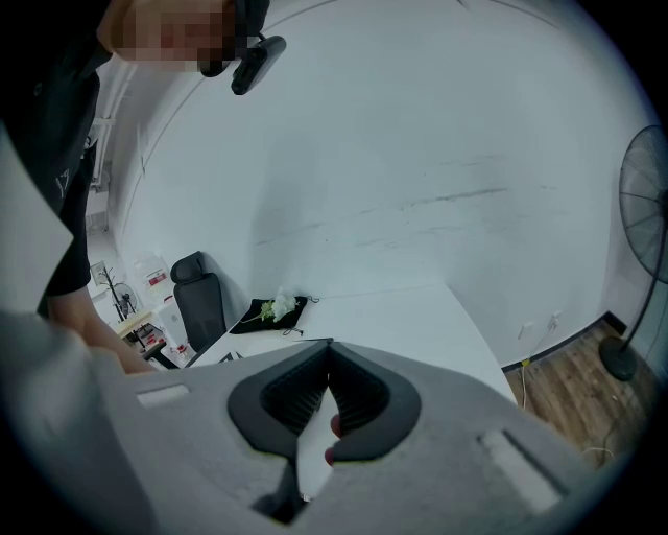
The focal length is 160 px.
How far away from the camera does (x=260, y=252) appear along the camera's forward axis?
0.699 m

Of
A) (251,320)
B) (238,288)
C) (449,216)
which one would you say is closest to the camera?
(449,216)

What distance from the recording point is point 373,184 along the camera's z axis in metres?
0.483

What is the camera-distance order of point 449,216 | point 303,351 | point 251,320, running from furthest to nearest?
point 251,320 → point 449,216 → point 303,351

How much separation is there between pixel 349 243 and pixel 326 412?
1.643 feet

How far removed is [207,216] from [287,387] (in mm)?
987

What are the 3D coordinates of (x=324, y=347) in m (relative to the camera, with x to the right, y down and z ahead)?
(-0.004, 0.053, 0.096)

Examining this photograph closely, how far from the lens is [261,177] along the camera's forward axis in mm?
571

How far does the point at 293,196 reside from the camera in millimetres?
568

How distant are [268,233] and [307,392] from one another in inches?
26.05

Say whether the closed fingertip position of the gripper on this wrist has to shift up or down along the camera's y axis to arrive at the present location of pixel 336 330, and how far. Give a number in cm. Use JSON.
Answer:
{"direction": "down", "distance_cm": 15.1}

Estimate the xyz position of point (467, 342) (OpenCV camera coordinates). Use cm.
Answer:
(32.2, 18.1, 28.6)

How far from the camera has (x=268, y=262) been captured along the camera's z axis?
705 millimetres

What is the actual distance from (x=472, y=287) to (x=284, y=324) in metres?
0.733

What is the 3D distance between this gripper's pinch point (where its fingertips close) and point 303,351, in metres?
0.020

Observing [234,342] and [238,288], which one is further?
[238,288]

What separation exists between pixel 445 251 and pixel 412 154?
34.6 centimetres

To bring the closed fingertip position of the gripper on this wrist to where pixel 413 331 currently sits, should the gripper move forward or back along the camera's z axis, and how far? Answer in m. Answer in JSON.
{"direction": "forward", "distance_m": 0.275}

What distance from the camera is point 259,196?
60.4cm

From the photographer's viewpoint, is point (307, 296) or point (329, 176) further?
point (307, 296)

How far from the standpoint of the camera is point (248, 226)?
0.666 meters

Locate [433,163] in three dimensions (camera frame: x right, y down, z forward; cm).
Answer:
(32.9, -32.8, 40.5)

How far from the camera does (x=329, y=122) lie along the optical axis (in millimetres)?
439

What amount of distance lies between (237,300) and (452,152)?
1225mm

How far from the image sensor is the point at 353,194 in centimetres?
51.2

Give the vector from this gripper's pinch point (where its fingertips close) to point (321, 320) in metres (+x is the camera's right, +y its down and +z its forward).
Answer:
(-0.025, 0.141, 0.441)

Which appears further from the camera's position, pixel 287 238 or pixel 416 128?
pixel 287 238
